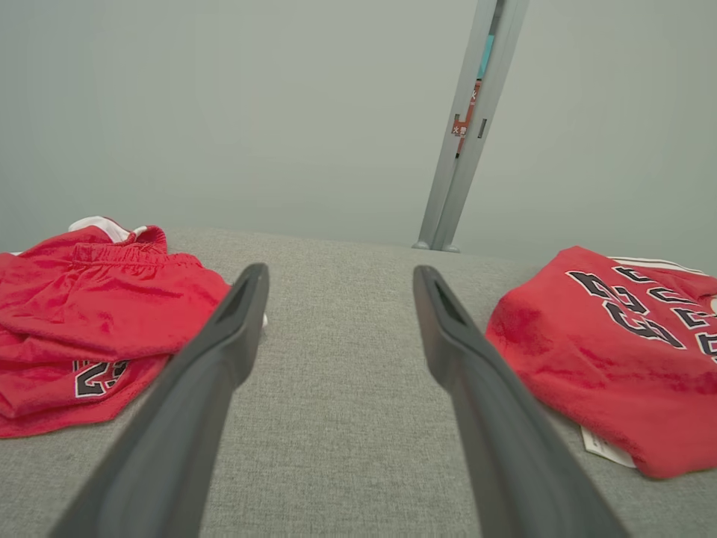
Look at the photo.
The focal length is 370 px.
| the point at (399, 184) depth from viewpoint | 72.4 cm |
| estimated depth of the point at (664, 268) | 45.7 cm |
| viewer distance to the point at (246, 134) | 65.2 cm |
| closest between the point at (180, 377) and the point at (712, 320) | the point at (180, 377) |
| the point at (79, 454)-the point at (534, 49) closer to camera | the point at (79, 454) |
